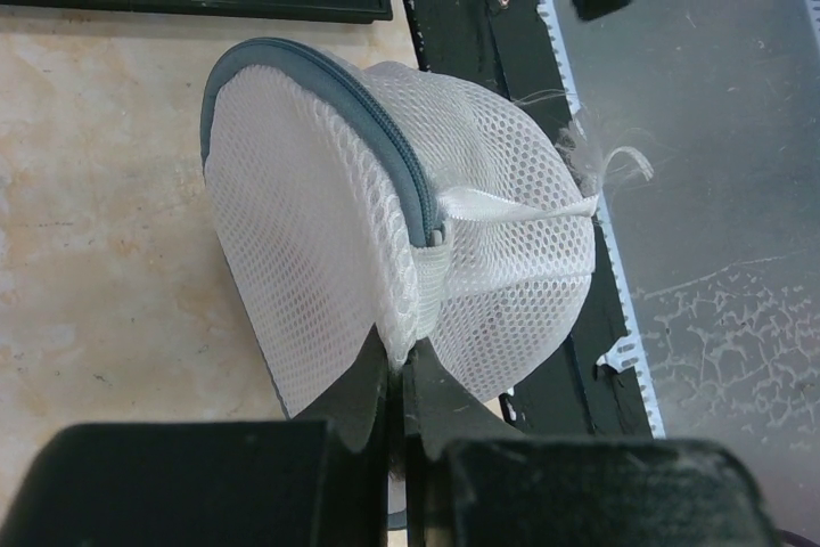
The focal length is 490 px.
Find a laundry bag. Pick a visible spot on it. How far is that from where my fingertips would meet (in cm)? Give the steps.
Where the fingertips would meet: at (399, 337), depth ≈ 14.9 cm
Laundry bag: at (403, 204), depth ≈ 10.7 cm
Forward = object depth - fingertip depth = 10.7 - 14.9 = -4.2 cm
Right of the fingertips ≈ 0.1 cm
Down from the fingertips ≈ -3.4 cm
Straight-line distance = √(forward² + right² + down²) = √((-4.2)² + 0.1² + (-3.4)²) = 5.4 cm
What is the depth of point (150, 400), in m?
0.266
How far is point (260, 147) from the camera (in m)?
0.152
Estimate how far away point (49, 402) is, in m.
0.250
